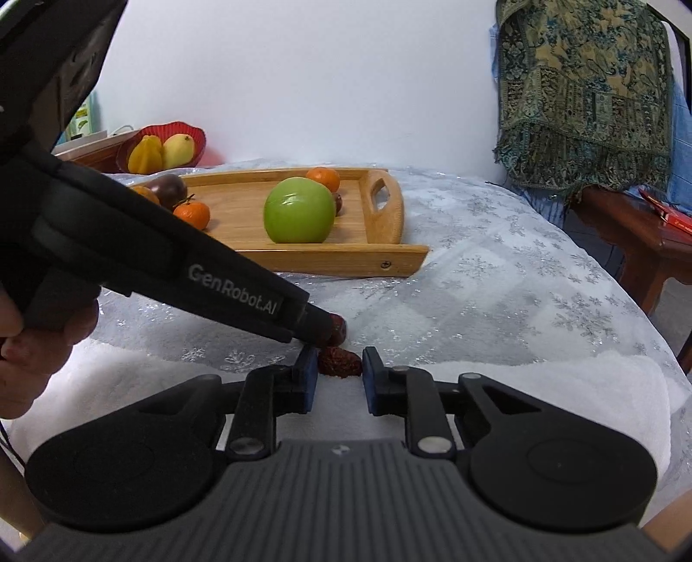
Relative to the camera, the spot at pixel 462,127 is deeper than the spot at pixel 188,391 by 61.7cm.
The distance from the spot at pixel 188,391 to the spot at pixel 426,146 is 78.0cm.
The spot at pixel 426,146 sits 73.0cm from the camera.
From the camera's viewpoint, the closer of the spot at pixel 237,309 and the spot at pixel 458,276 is the spot at pixel 237,309.
